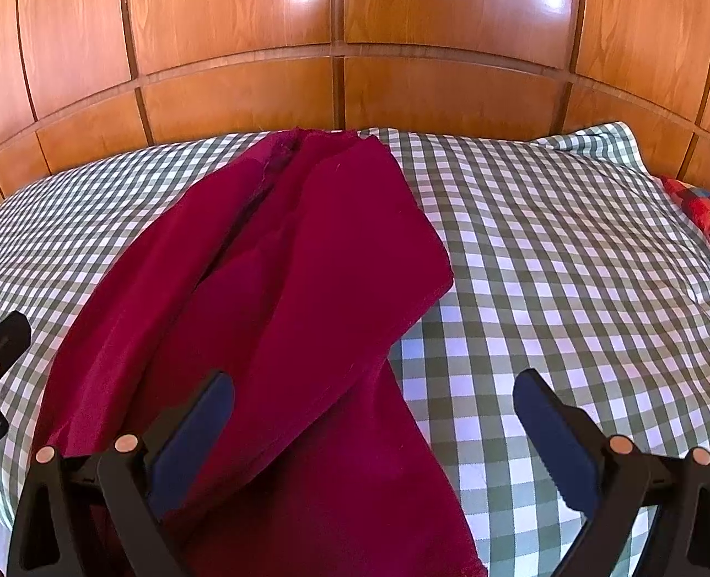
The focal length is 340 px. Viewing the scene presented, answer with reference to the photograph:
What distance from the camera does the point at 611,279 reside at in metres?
0.270

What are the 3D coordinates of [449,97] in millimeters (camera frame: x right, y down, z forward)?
(162, -334, 512)

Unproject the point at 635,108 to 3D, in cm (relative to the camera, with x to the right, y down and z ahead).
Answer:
(59.6, -38.4, 46.2)

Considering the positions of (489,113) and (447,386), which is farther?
(489,113)

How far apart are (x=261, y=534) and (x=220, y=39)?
2.144ft

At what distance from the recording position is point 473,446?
17.3 centimetres

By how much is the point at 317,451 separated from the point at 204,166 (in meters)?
0.440

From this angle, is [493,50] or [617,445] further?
[493,50]

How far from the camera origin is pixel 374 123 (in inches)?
21.81

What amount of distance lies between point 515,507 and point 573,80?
26.87 inches

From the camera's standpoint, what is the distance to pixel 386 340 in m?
0.189

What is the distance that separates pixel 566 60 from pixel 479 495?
67.9 centimetres

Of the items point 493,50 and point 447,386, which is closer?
point 447,386

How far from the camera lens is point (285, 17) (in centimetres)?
41.7

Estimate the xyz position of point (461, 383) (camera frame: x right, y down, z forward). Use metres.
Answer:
(0.067, 0.061, 0.204)

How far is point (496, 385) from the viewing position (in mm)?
201

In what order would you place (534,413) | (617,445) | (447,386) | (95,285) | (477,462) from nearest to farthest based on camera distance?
(617,445) → (534,413) → (477,462) → (447,386) → (95,285)

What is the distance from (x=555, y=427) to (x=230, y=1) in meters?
0.658

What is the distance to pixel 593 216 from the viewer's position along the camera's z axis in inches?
14.03

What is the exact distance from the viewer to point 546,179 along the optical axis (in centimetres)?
42.1

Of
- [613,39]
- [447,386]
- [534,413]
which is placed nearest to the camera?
[534,413]

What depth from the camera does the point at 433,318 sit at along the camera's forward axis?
0.794 ft

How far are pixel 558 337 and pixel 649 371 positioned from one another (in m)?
0.096
